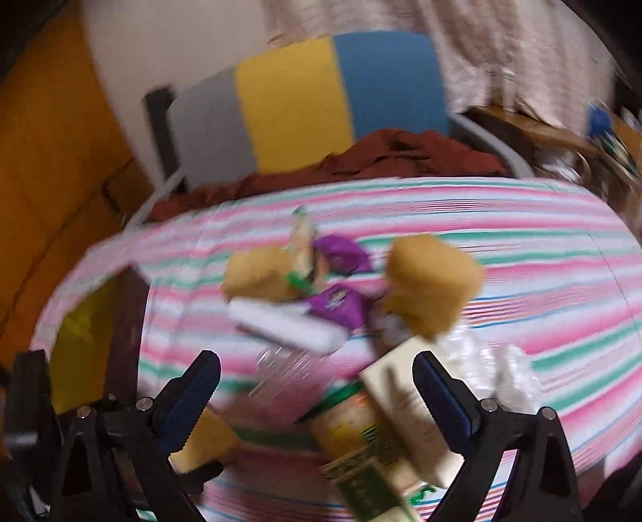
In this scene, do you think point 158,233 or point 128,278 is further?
point 158,233

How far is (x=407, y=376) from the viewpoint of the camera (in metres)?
0.140

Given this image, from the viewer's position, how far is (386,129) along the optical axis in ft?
1.608

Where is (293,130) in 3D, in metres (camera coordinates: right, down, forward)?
(-0.079, -0.544, 0.774)

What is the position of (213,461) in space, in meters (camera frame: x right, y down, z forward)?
(-0.073, 0.129, 0.131)

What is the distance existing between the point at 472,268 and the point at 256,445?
209 millimetres

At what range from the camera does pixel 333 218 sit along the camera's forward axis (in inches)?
13.72

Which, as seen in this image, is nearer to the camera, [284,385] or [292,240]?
[284,385]

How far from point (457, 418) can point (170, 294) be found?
370mm

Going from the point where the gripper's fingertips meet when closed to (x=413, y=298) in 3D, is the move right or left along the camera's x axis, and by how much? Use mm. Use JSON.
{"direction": "right", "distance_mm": 59}

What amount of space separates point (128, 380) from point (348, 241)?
30.6cm

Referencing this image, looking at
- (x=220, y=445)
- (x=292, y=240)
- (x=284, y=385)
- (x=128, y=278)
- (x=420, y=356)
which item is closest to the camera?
(x=420, y=356)

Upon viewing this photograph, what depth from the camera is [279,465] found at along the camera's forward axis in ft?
0.510

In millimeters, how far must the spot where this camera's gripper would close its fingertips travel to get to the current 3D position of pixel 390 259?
69

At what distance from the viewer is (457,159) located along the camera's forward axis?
0.466m

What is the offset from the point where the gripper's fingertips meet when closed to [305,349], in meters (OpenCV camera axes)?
(-0.009, 0.019, 0.063)

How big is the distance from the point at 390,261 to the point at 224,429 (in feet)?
0.550

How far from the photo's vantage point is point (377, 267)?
273 millimetres

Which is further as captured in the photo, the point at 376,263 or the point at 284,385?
the point at 376,263

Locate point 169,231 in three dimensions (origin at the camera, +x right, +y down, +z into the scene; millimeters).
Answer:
(-320, -106, 465)

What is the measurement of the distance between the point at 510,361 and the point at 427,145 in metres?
0.543

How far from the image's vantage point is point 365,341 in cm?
21.8

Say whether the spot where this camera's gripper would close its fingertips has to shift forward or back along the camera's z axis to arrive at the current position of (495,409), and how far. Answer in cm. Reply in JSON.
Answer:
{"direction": "back", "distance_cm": 7.2}

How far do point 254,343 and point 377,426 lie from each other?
0.146 meters

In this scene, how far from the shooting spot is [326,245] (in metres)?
0.251

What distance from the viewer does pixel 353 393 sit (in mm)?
174

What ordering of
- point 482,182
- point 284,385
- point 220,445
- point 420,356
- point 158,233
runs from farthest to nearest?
point 158,233 → point 482,182 → point 284,385 → point 220,445 → point 420,356
